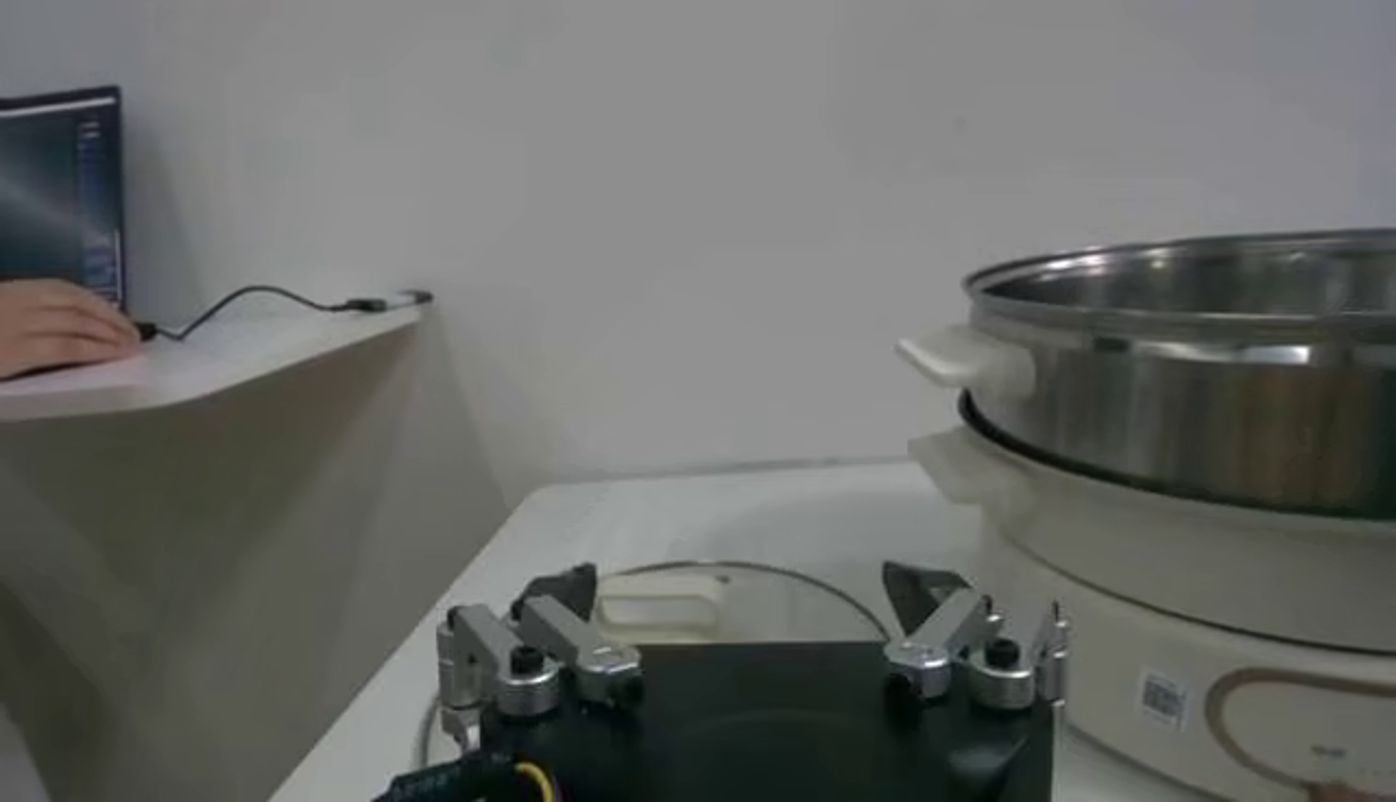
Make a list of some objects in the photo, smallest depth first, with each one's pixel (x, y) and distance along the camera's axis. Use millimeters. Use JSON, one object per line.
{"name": "stainless steel steamer pot", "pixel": [1233, 369], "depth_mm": 251}
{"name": "white electric cooker", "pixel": [1229, 652], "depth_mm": 285}
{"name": "laptop", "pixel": [62, 184], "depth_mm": 689}

